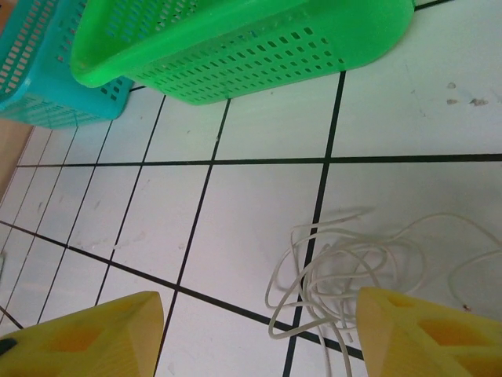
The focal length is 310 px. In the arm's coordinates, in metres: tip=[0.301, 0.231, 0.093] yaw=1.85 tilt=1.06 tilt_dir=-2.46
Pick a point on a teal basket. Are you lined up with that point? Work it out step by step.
Teal basket: pixel (41, 93)
Spot straight below the gripper: (351, 320)
Gap right in the picture ~ -0.231 m
Gap up in the picture ~ 0.206 m
Picture right, in the arm's axes = (cos(yaw), sin(yaw)) = (cos(1.85), sin(1.85)) = (-0.276, 0.961)
Picture up, in the arm's axes = (-sin(yaw), cos(yaw)) = (-0.961, -0.276)
Move = gap right * picture right + gap up * picture up = -0.231 * (-0.276, 0.961) + 0.206 * (-0.961, -0.276) = (-0.134, -0.279) m
Goal = tip + move = (0.301, 0.231) + (-0.134, -0.279) = (0.167, -0.048) m
Distance to move = sqrt((-0.134)**2 + (-0.279)**2) = 0.310 m
Lined up (within 0.02 m)? 0.310 >= 0.02, so no
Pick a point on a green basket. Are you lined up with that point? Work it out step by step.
Green basket: pixel (202, 51)
Spot straight below the gripper: (351, 320)
Gap right in the picture ~ -0.038 m
Gap up in the picture ~ 0.145 m
Picture right, in the arm's axes = (cos(yaw), sin(yaw)) = (cos(1.85), sin(1.85)) = (-0.276, 0.961)
Picture up, in the arm's axes = (-sin(yaw), cos(yaw)) = (-0.961, -0.276)
Move = gap right * picture right + gap up * picture up = -0.038 * (-0.276, 0.961) + 0.145 * (-0.961, -0.276) = (-0.129, -0.077) m
Goal = tip + move = (0.301, 0.231) + (-0.129, -0.077) = (0.172, 0.154) m
Distance to move = sqrt((-0.129)**2 + (-0.077)**2) = 0.150 m
Lined up (within 0.02 m)? 0.150 >= 0.02, so no
